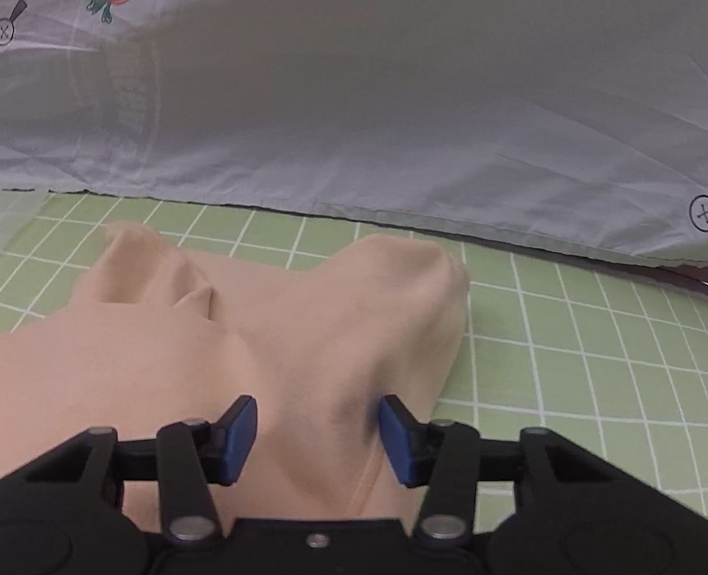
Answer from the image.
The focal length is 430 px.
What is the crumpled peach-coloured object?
A piece of fabric
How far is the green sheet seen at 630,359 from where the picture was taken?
roughly 24.0 cm
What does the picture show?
A black gripper with blue fingertips is over a crumpled peach cloth lying on a green surface with a white grid.
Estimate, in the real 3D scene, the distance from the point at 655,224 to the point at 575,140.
roughly 9.2 cm
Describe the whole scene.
A peach-coloured cloth lies rumpled on a green surface patterned with white grid lines. Behind it, a pale grey sheet with a few small printed designs spans the background. A black gripper with two blue-tipped fingers reaches in from the bottom of the view.
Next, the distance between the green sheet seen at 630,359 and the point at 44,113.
roughly 49.7 cm
